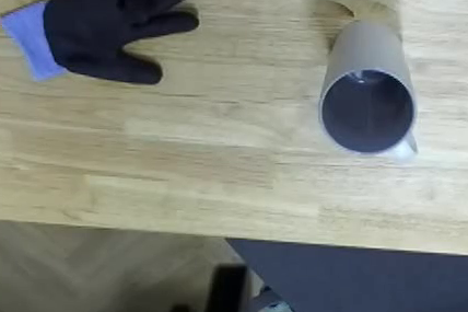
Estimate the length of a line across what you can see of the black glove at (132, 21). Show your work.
True size ≈ 13.3 cm
Edges: (46, 3), (184, 32)
Size in the image = √((184 - 46)² + (32 - 3)²) = 141 px
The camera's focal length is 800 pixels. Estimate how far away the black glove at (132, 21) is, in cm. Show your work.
Depth = focal length · true size / size in the image = 800 · 13.3 / 141 = 75.5 cm
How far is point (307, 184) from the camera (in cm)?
87.9
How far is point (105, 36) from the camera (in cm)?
77.7
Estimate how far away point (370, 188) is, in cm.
87.9
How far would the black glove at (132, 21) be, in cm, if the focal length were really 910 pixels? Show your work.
Depth = focal length · true size / size in the image = 910 · 13.3 / 141 = 85.8 cm
